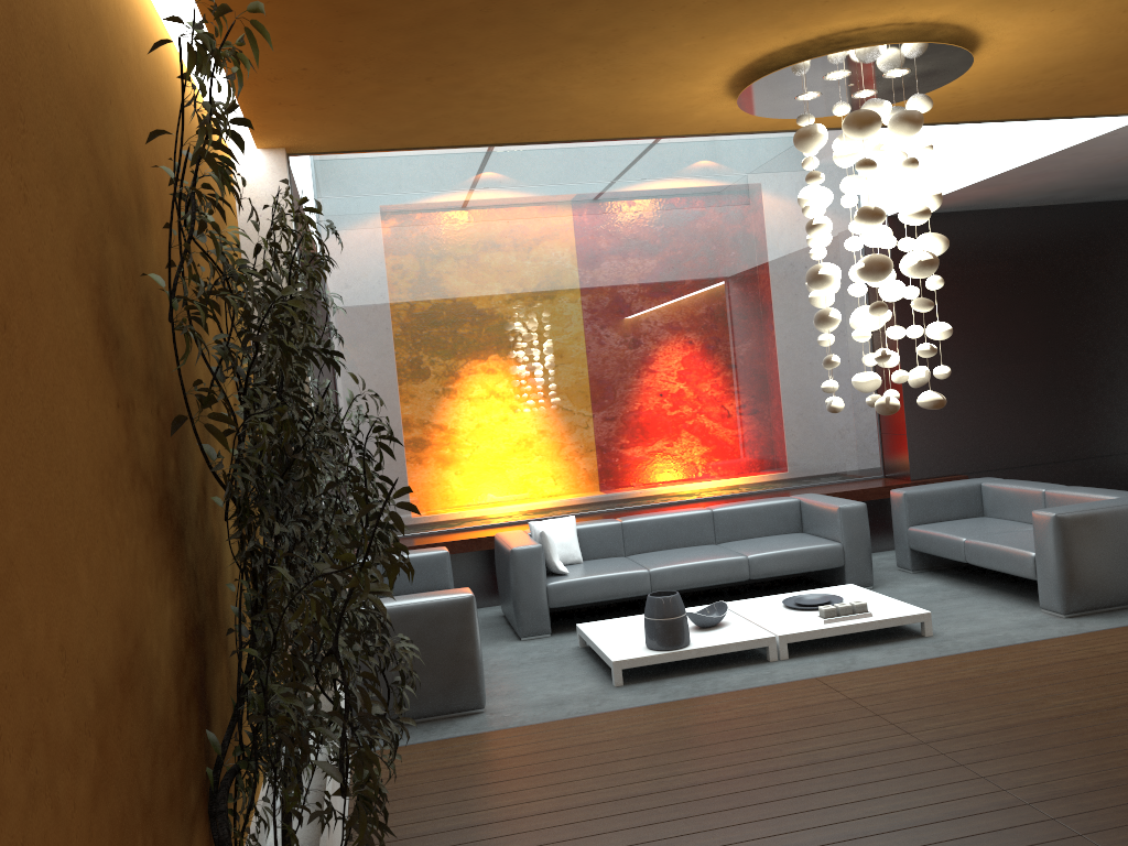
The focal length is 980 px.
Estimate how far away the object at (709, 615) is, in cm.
615.9
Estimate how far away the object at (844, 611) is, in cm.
601.3
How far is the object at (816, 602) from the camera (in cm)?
645.7
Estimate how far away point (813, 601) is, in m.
6.443
